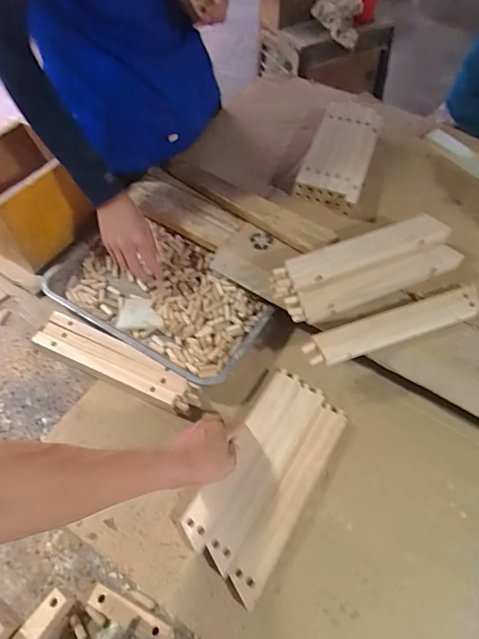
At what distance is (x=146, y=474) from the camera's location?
0.458 metres

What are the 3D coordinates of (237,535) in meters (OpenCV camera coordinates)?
(-0.002, 0.288, 0.561)

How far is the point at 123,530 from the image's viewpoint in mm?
581

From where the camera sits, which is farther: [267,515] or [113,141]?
[113,141]

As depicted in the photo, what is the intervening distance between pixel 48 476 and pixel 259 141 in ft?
2.765

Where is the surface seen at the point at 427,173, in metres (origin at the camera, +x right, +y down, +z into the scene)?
(0.390, -0.303, 0.874)

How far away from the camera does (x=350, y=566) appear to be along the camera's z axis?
56.1cm

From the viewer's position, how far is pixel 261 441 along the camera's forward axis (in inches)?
24.79

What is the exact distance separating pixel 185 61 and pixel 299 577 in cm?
90.1

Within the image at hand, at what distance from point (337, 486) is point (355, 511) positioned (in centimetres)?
4.1

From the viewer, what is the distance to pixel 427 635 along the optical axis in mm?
526

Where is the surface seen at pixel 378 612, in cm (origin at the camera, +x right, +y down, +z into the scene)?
(17.5, 36.9, 53.2)

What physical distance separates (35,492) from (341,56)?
187.0 cm

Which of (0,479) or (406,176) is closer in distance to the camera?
(0,479)

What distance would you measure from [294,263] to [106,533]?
1.543ft

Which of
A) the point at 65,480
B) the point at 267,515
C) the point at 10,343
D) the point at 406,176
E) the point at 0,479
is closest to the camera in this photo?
the point at 0,479

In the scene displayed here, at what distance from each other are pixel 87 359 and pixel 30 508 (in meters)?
0.333

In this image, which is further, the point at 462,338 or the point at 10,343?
the point at 10,343

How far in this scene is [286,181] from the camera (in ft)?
2.832

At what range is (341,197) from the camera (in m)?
0.780

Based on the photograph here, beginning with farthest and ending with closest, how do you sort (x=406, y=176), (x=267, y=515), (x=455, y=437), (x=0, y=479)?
(x=406, y=176) → (x=455, y=437) → (x=267, y=515) → (x=0, y=479)

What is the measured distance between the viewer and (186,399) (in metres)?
0.651

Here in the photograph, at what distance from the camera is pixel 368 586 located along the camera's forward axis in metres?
0.547
